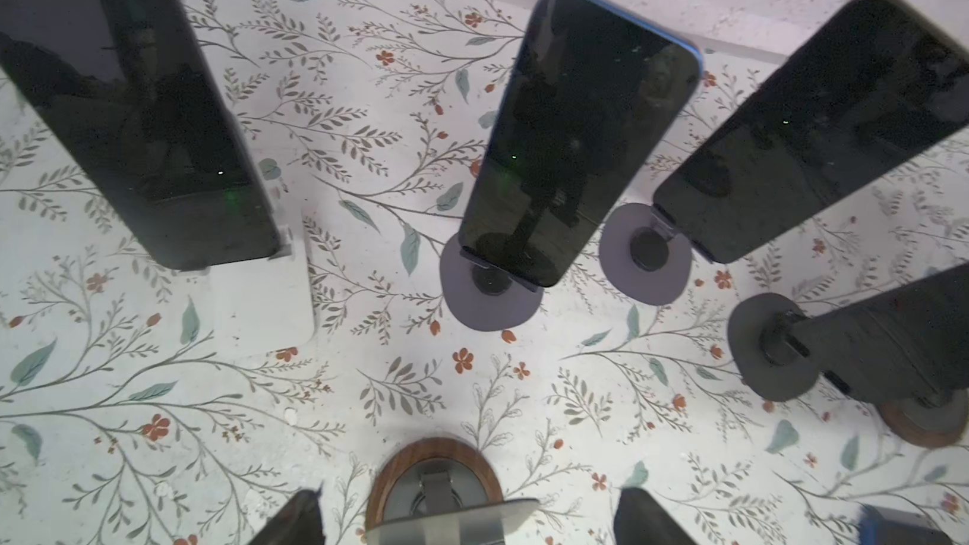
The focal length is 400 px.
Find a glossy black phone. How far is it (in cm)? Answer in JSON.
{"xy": [881, 87], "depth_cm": 18.1}
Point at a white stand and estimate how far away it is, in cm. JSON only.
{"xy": [264, 300], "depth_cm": 27.8}
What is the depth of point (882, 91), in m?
0.18
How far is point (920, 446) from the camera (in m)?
0.32
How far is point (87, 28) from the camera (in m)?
0.15
